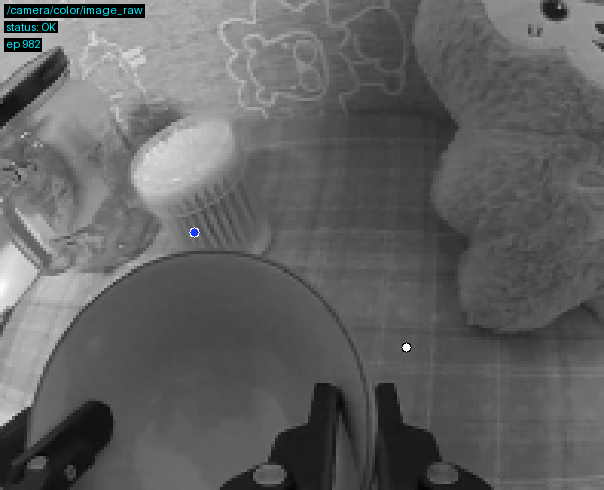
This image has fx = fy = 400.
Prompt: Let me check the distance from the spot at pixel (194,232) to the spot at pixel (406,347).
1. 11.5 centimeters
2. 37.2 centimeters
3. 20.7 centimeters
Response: 1

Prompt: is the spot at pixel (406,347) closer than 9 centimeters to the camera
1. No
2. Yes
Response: 1

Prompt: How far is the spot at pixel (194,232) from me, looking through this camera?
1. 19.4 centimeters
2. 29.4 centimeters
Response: 1

